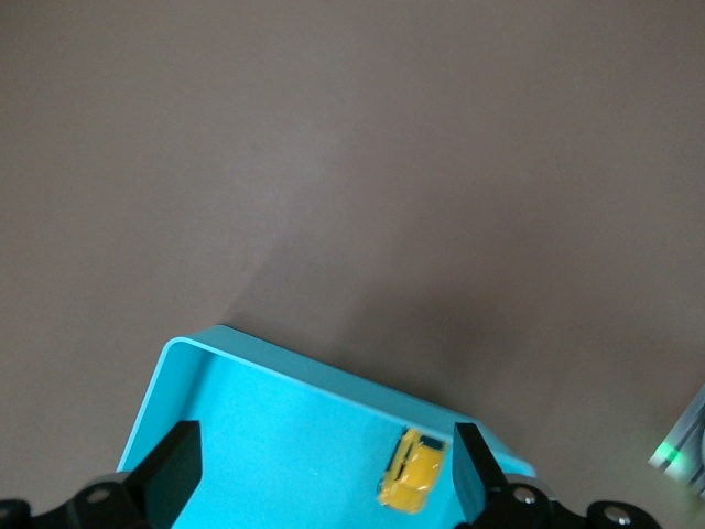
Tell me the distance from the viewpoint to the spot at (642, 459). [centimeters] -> roughly 46 centimeters
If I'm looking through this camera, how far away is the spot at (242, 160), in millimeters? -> roughly 422 millimeters
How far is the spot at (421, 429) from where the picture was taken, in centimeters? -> roughly 33 centimeters
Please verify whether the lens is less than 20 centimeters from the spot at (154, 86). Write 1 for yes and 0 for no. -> 0
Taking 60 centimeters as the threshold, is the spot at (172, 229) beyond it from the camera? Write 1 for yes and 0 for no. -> 0
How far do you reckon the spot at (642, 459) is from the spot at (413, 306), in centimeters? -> roughly 31 centimeters
